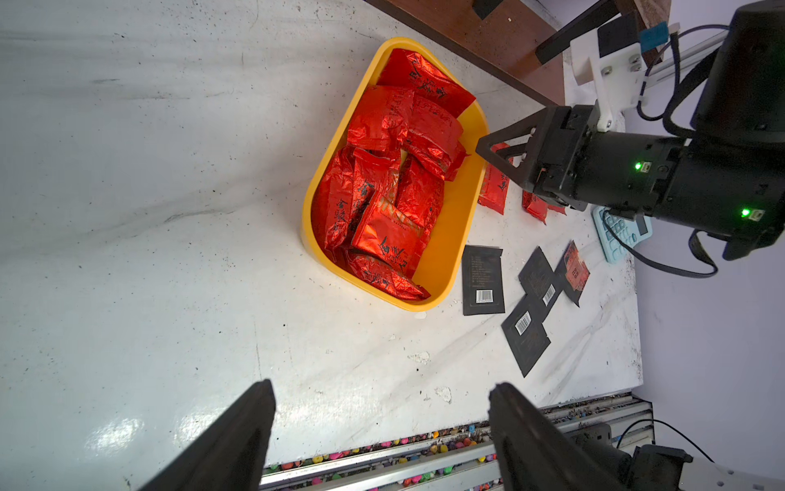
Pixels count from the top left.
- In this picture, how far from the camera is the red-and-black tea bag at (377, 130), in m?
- 0.267 m
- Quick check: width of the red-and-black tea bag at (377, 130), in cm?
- 5.5 cm
